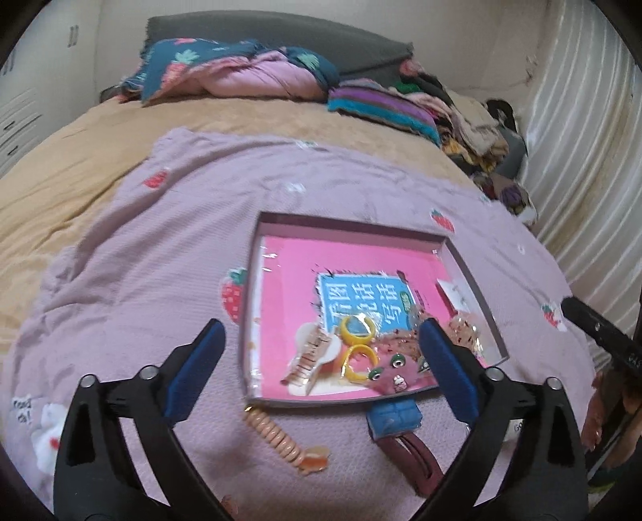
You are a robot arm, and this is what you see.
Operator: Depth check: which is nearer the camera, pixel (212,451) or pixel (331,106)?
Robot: pixel (212,451)
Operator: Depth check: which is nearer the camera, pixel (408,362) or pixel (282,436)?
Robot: pixel (282,436)
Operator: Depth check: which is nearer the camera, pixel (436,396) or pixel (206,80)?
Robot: pixel (436,396)
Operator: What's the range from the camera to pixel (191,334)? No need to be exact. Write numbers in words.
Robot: twenty-one centimetres
